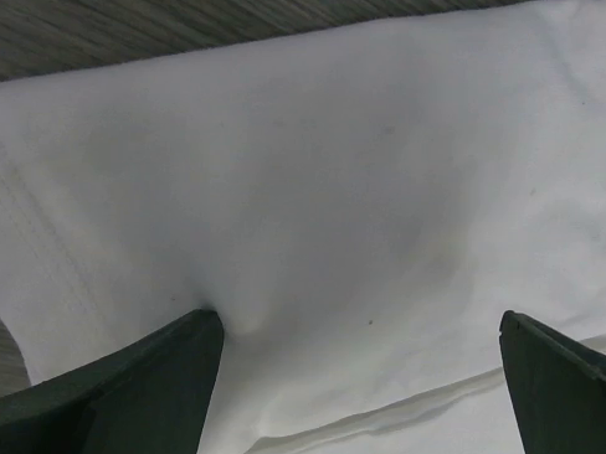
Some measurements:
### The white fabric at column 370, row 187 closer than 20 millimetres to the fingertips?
no

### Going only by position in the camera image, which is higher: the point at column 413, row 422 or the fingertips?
the fingertips

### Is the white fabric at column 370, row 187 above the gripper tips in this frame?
yes

